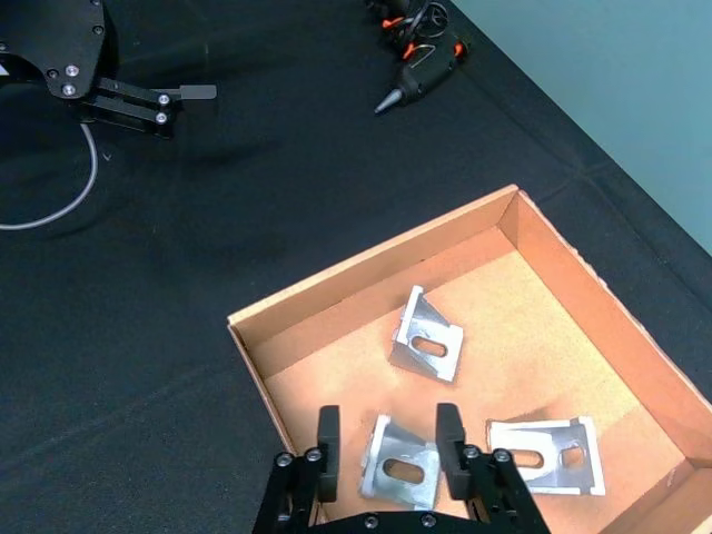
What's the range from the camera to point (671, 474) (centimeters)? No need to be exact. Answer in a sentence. From the viewpoint of this photo, point (671, 474) is 25 centimeters away.
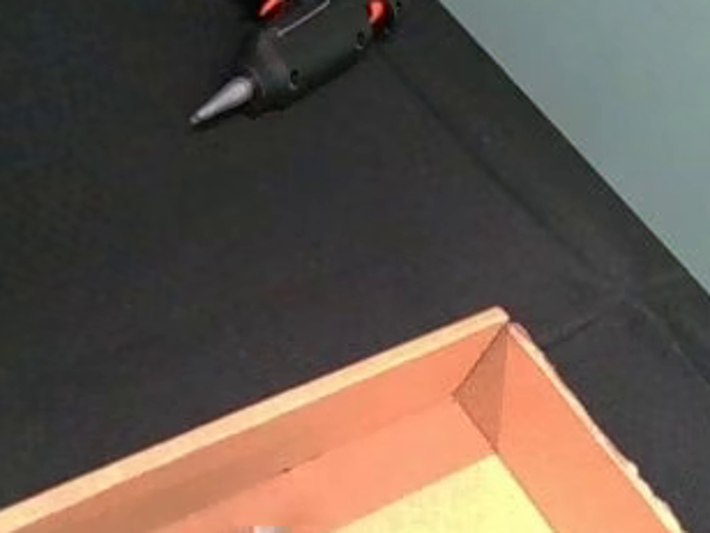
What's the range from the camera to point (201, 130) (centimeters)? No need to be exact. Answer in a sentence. From the viewpoint of this photo, point (201, 130) is 33 centimeters away.
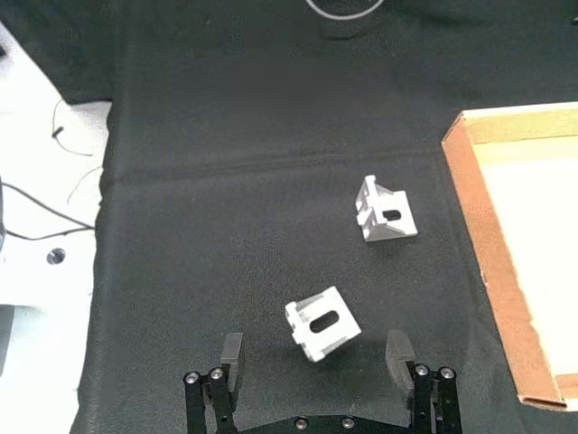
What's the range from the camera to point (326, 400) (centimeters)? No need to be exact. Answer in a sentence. From the viewpoint of this photo, point (326, 400) is 22 centimeters away.
